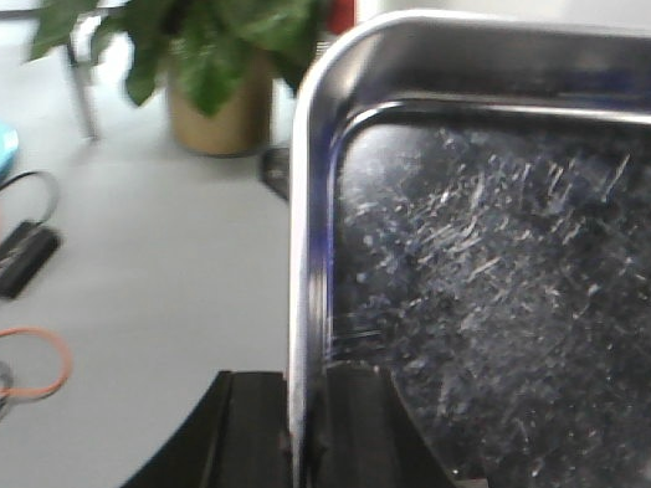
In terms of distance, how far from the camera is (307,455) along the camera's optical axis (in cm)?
10.0

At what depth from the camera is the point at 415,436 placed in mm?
97

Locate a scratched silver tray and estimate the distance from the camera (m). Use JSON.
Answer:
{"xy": [505, 283], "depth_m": 0.162}

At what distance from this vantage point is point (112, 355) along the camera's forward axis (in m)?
1.155

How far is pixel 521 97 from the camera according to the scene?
193 millimetres

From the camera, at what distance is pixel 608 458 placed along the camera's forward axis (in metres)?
0.182

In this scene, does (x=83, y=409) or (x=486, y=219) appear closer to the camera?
(x=486, y=219)

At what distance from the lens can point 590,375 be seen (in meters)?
0.170

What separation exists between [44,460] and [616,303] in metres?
1.124

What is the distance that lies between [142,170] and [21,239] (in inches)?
14.63

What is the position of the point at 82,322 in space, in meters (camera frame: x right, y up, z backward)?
(-0.475, -0.153, -1.186)

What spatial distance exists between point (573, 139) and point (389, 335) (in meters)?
0.081

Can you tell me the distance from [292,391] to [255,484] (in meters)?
0.022

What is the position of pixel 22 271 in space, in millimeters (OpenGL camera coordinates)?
(-788, -71, -1570)

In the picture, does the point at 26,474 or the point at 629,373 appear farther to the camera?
the point at 26,474

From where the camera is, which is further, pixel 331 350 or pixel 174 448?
pixel 331 350

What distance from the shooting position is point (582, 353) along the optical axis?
16.9 cm

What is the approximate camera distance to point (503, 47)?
18.6 centimetres
